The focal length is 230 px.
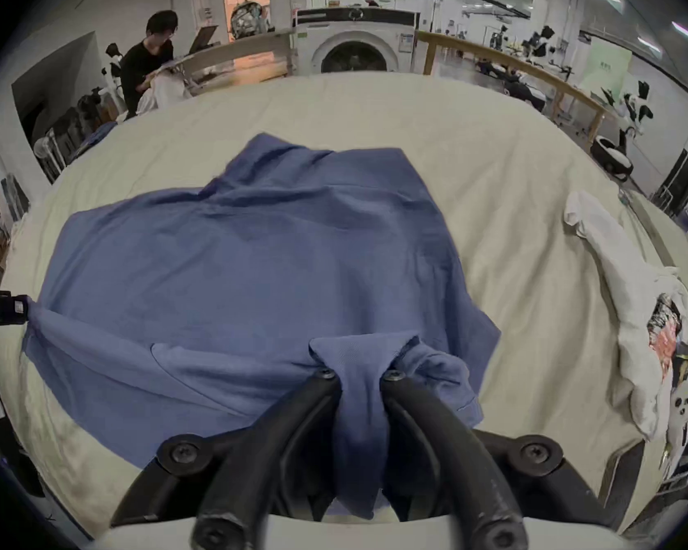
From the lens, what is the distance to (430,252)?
0.591 ft

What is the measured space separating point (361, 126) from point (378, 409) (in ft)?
1.176

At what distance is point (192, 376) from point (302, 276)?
0.109m

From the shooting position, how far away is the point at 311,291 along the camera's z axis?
17.3cm

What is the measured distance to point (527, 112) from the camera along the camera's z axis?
17.19 inches

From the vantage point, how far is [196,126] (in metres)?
0.367

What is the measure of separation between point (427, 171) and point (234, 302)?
24.6cm

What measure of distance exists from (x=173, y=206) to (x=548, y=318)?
1.366 feet

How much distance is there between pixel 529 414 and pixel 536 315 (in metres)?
0.084

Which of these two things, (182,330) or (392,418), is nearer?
(392,418)

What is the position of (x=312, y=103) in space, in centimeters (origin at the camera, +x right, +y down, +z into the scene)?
(-6.8, -33.1, 36.9)

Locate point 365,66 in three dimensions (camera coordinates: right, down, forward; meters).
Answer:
(0.095, -1.085, 0.889)

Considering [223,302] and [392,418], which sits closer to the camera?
[392,418]

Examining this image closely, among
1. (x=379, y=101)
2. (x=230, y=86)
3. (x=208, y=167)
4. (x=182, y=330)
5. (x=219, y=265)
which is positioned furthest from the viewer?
(x=230, y=86)

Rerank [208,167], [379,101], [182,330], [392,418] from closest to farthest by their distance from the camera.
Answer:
[392,418], [182,330], [208,167], [379,101]

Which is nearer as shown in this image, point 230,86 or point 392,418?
point 392,418

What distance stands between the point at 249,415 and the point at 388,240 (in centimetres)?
15.8

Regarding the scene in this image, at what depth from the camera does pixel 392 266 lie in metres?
0.172

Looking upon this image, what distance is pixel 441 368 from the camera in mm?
105

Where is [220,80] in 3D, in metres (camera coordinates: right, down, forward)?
(-0.911, -1.343, 1.112)

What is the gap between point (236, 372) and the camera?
122 mm

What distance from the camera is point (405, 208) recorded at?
200 millimetres

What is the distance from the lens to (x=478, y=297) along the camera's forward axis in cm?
16.8
